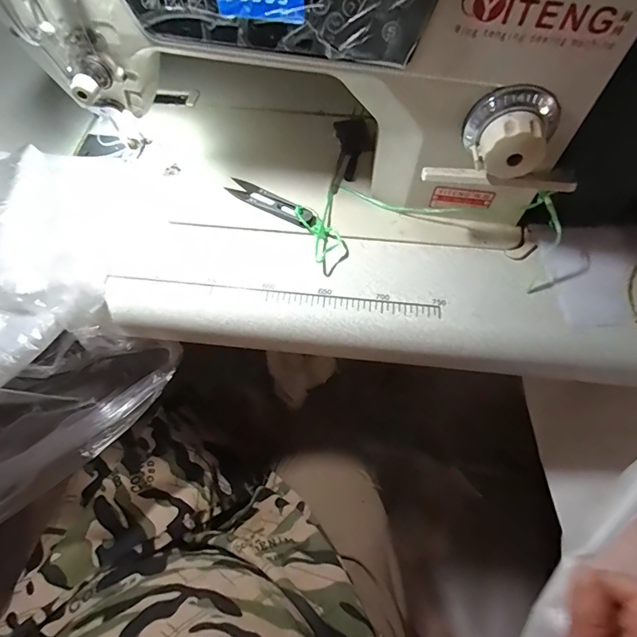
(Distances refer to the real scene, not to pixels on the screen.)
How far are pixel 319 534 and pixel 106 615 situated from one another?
0.194 metres

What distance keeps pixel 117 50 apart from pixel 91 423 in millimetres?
302

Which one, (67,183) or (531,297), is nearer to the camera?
(531,297)

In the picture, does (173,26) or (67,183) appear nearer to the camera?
(173,26)

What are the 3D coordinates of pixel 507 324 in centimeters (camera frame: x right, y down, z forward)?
(15.9, 0.5, 34.5)

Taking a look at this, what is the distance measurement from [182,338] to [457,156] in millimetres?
283

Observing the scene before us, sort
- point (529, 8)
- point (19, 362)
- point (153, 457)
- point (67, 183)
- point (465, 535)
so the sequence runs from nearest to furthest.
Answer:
point (529, 8), point (19, 362), point (67, 183), point (153, 457), point (465, 535)

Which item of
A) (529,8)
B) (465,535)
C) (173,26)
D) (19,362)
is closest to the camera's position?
(529,8)

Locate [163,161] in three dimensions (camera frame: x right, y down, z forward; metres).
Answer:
(-0.167, -0.169, 0.439)

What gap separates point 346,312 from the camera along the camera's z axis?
0.351 m

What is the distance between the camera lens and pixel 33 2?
0.906 ft

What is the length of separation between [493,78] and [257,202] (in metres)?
0.225

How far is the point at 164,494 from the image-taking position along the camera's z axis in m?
0.469

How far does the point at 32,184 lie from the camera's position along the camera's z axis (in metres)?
0.410

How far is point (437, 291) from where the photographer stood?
35.9 centimetres

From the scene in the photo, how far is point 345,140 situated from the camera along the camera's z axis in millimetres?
446

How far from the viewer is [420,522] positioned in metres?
0.860

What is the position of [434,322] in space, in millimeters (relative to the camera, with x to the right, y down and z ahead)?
(98, 4, 345)

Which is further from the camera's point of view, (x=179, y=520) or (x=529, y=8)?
(x=179, y=520)

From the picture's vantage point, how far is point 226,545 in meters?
0.407

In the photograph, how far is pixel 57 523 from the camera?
440 mm

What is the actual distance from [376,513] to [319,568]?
0.330ft

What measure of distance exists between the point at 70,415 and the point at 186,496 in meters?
0.179
